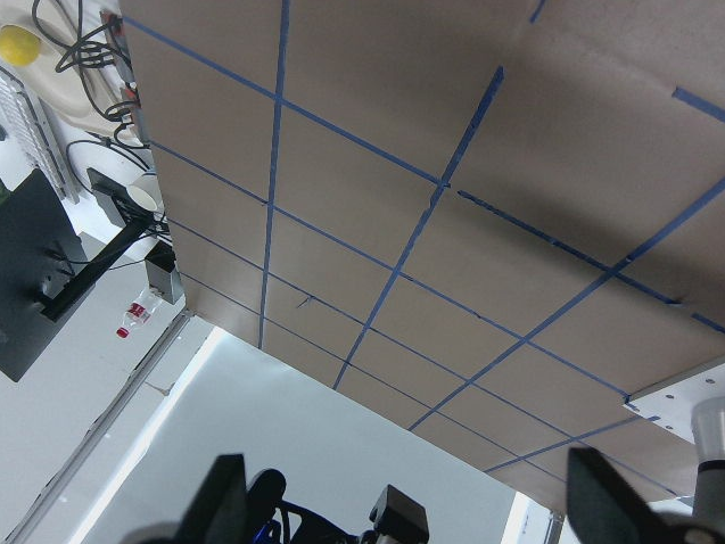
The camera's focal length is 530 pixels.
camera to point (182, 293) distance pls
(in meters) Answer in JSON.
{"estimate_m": 1.50}
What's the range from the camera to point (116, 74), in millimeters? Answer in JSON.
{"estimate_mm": 900}
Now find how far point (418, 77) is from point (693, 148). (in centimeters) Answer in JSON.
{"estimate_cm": 28}
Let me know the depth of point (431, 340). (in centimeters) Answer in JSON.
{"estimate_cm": 101}
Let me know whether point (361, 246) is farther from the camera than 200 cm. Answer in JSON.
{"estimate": false}
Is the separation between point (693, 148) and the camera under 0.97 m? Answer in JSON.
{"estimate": true}
